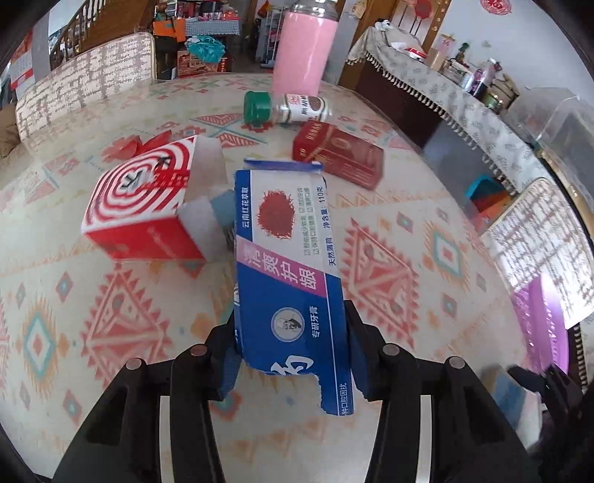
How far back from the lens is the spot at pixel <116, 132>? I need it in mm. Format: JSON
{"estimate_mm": 202}
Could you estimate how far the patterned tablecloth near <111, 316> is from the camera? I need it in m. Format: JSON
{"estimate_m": 0.106}
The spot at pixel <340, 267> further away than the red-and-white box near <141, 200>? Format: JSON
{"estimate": true}
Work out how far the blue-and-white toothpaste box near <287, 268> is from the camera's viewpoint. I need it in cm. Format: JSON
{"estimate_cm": 9.7}
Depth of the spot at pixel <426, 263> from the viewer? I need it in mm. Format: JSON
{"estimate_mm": 180}
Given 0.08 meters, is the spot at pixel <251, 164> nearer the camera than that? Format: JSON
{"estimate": false}
